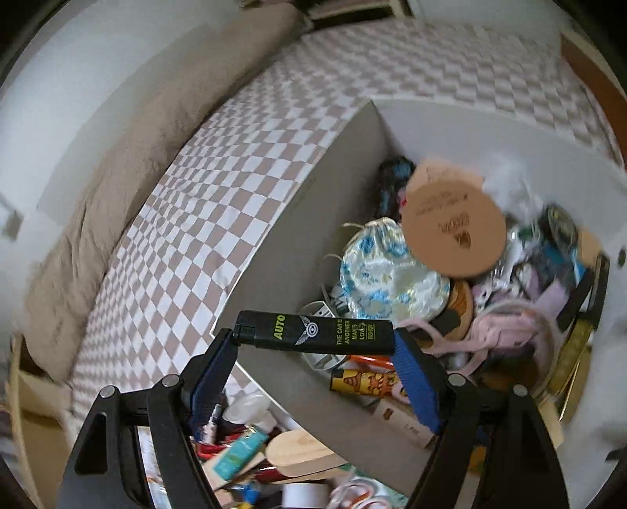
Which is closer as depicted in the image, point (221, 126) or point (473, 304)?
point (473, 304)

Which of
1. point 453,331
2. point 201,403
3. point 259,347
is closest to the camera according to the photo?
point 201,403

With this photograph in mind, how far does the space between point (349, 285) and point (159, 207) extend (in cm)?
61.8

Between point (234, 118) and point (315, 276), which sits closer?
point (315, 276)

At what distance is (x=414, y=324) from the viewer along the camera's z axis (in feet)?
0.542

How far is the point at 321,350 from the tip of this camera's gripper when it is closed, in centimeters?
2.5

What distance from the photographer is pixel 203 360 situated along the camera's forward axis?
86mm

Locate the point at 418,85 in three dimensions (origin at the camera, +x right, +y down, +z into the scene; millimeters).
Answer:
(208, -353, 330)

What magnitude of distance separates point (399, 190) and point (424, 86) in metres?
0.309

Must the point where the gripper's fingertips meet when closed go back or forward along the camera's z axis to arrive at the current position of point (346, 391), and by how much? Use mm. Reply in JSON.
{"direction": "forward", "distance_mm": 51}

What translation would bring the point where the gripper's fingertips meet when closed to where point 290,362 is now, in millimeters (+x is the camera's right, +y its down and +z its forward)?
(-18, 47, 70)

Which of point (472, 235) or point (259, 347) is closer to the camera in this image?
point (259, 347)

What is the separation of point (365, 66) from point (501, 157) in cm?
48.0

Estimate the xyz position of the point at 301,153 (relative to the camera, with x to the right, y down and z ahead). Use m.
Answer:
(-0.016, -0.198, 0.380)

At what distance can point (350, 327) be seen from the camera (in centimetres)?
11.1

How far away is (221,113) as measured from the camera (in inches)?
25.91

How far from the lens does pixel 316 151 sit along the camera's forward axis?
0.364m

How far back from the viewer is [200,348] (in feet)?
1.024

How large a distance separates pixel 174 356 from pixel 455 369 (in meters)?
0.388

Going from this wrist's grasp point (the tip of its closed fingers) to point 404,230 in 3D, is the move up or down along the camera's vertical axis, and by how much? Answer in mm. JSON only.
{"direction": "up", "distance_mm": 67}

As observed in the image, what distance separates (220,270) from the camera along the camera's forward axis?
352mm

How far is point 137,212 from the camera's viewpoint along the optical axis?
63.9 centimetres

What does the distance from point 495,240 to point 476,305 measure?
0.057 metres

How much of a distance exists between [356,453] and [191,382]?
3.55 inches

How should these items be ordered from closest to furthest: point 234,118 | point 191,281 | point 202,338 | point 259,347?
point 259,347
point 202,338
point 191,281
point 234,118

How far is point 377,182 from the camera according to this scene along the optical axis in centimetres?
24.1

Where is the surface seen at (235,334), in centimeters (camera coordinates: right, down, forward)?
(-3.6, 3.1, 10.8)
